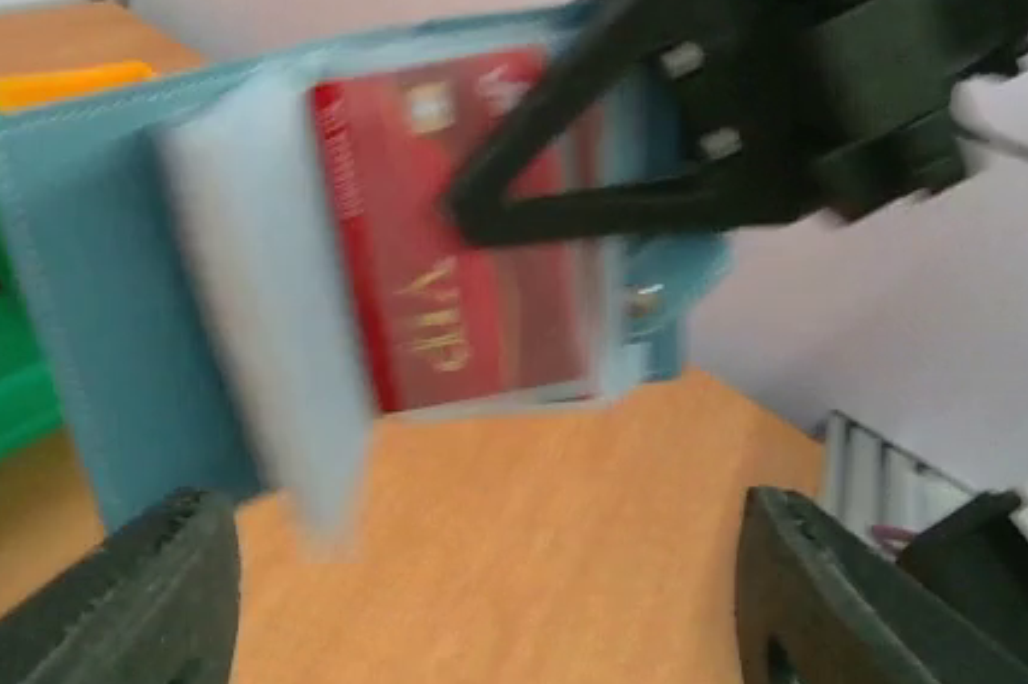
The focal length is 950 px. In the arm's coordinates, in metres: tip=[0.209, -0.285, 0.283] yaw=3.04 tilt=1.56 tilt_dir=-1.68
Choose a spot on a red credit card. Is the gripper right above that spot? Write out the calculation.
Red credit card: at (465, 323)
Going straight down, the gripper lands: below the picture
Error right in the picture: about 0.015 m
Error up in the picture: about 0.122 m
Picture right, in the arm's axes = (cos(yaw), sin(yaw)) = (cos(3.04), sin(3.04)) = (-0.995, 0.101)
Picture up, in the arm's axes = (-sin(yaw), cos(yaw)) = (-0.101, -0.995)
Move = error right * picture right + error up * picture up = 0.015 * (-0.995, 0.101) + 0.122 * (-0.101, -0.995) = (-0.027, -0.120) m
New position = tip + move = (0.209, -0.285) + (-0.027, -0.120) = (0.182, -0.405) m
Length of the move = sqrt((-0.027)^2 + (-0.120)^2) = 0.123 m
Lined up (within 0.02 m)? 0.123 >= 0.02, so no
